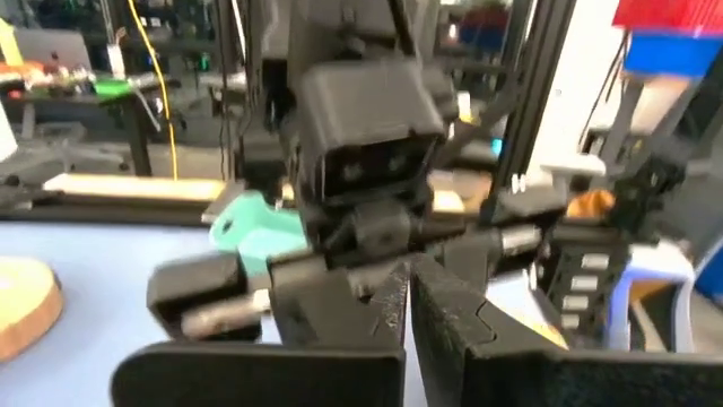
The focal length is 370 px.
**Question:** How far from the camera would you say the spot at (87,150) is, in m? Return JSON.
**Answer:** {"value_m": 2.678}

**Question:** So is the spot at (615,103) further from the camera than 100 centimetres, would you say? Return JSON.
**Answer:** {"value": true}

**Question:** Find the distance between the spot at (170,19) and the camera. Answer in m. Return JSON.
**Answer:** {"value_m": 3.008}

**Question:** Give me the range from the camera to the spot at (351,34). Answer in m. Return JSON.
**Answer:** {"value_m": 0.163}

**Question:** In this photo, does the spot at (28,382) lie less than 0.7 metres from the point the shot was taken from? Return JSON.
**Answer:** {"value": true}

